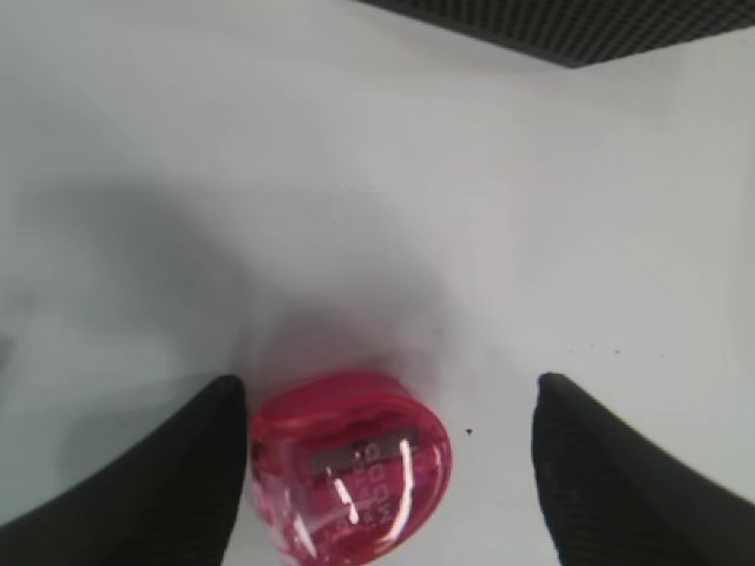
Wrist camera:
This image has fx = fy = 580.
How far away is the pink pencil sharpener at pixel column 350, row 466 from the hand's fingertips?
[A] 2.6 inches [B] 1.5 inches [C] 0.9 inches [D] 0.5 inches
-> [D]
